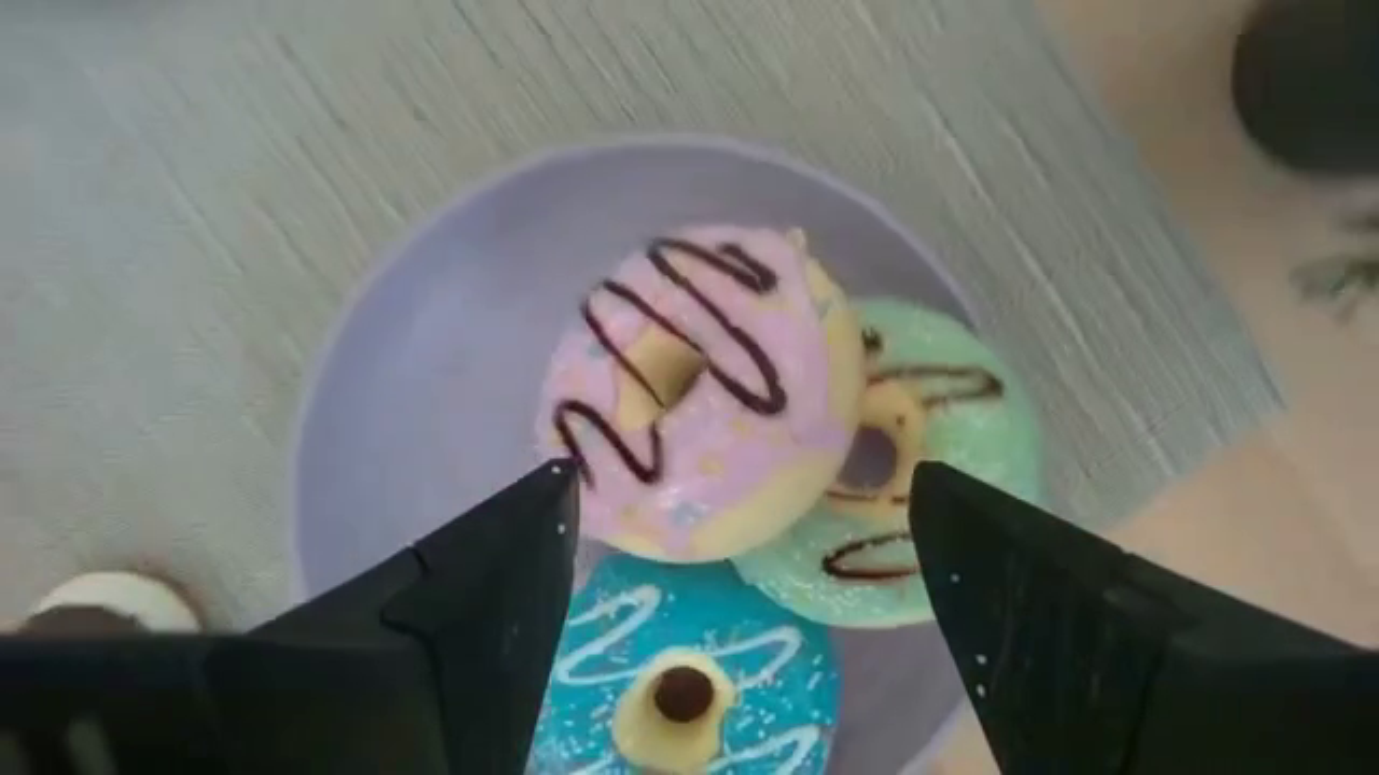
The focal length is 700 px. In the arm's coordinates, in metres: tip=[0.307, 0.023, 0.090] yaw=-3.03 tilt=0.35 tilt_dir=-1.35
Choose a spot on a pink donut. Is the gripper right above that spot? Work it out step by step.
Pink donut: at (701, 390)
Spot straight below the gripper: (746, 480)
Error right in the image ≈ -0.010 m
Error up in the image ≈ 0.017 m
Image right, in the arm's axes = (cos(yaw), sin(yaw)) = (cos(-3.03), sin(-3.03)) = (-0.994, -0.111)
Image up, in the arm's axes = (-sin(yaw), cos(yaw)) = (0.111, -0.994)
Move = error right × image right + error up × image up = -0.010 × (-0.994, -0.111) + 0.017 × (0.111, -0.994) = (0.012, -0.016) m
Target = tip + move = (0.307, 0.023) + (0.012, -0.016) = (0.319, 0.007) m
Distance to move = √(0.012² + (-0.016)²) = 0.02000 m
Lined up (within 0.02 m)? 0.02000 ≥ 0.02, so no
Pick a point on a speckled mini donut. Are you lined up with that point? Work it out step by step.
Speckled mini donut: at (944, 405)
Spot straight below the gripper: (746, 480)
Error right in the image ≈ 0.047 m
Error up in the image ≈ 0.014 m
Image right, in the arm's axes = (cos(yaw), sin(yaw)) = (cos(-3.03), sin(-3.03)) = (-0.994, -0.111)
Image up, in the arm's axes = (-sin(yaw), cos(yaw)) = (0.111, -0.994)
Move = error right × image right + error up × image up = 0.047 × (-0.994, -0.111) + 0.014 × (0.111, -0.994) = (-0.045, -0.019) m
Target = tip + move = (0.307, 0.023) + (-0.045, -0.019) = (0.262, 0.004) m
Distance to move = √((-0.045)² + (-0.019)²) = 0.049 m
Lined up (within 0.02 m)? 0.049 ≥ 0.02, so no
